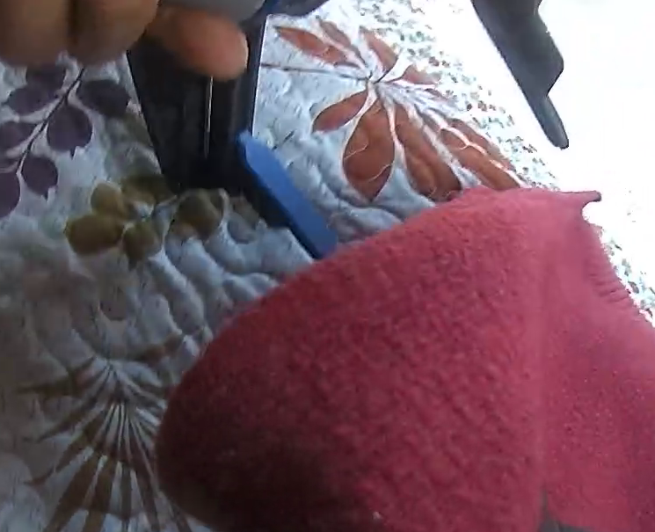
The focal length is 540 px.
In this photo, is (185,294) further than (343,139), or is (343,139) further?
(343,139)

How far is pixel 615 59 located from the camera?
1.028 meters

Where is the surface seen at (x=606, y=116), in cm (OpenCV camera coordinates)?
(48.0, -28.9, 86.0)

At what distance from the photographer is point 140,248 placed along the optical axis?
218mm

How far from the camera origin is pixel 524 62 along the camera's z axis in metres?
0.144

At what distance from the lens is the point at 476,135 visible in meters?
0.303

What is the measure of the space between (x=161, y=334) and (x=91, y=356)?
0.029m

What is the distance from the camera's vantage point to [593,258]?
0.246 meters

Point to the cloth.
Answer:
(461, 397)

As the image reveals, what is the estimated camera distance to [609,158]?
77.8cm

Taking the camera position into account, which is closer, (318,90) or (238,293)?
(238,293)

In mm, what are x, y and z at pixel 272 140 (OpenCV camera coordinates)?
(-28, -60, 257)

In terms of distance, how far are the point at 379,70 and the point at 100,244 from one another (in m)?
0.177

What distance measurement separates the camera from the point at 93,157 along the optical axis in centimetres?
22.6

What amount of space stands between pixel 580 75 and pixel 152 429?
1.012 m

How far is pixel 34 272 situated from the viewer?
0.198 m

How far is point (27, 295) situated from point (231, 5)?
13.3cm

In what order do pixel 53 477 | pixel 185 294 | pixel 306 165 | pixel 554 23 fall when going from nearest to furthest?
pixel 53 477 → pixel 185 294 → pixel 306 165 → pixel 554 23
